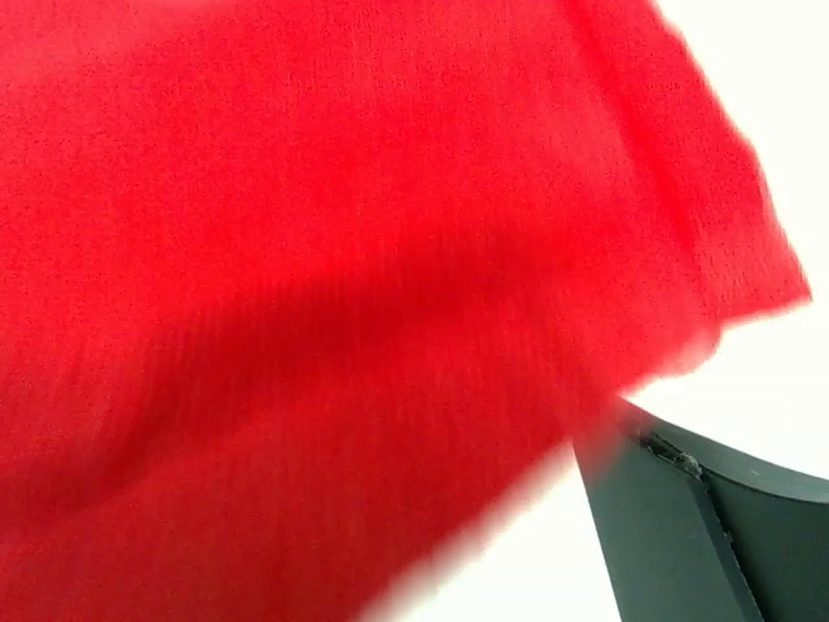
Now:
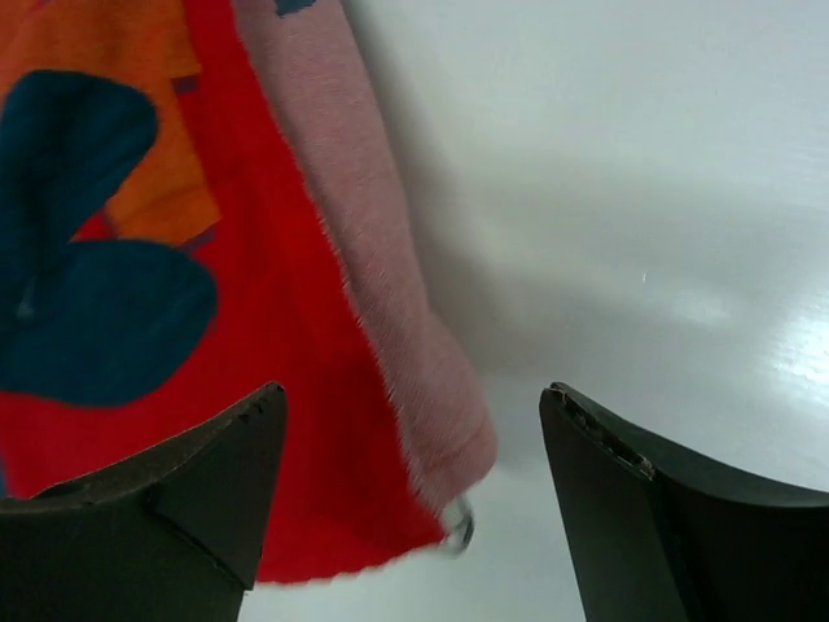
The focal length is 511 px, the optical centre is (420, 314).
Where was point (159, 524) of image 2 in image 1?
on the gripper
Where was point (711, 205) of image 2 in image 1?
out of view
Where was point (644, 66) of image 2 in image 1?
out of view
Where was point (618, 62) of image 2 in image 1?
out of view
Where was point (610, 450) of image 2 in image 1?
on the gripper
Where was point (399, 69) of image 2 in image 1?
out of view
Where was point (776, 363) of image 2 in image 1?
out of view
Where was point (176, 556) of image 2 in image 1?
on the gripper
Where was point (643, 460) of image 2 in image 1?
on the gripper
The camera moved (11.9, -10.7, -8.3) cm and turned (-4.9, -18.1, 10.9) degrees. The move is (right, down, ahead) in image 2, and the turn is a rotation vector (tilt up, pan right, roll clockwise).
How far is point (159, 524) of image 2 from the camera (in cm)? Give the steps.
In image 1: it moves with the camera, so can't triangulate
Estimated depth ~ 7.5 cm
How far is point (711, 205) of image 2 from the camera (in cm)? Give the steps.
In image 1: out of view, so can't triangulate
Estimated depth ~ 23.6 cm
